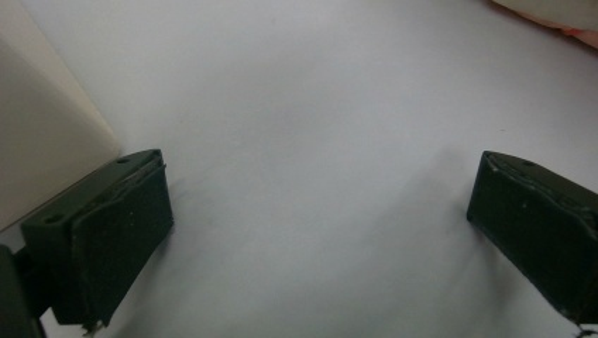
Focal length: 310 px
In this image, the depth of point [250, 218] is roughly 9.6 cm.
The direct distance between point [85, 169] and point [402, 24] works out to 13.2 cm.
Seen from the camera, point [402, 24] lies at a depth of 13.3 cm.
The range from the camera to point [217, 207] is 9.7 cm.
Measured from the camera, point [428, 175] is 10.4 cm away.
Relative to the camera, point [306, 262] sits at a depth of 9.1 cm.
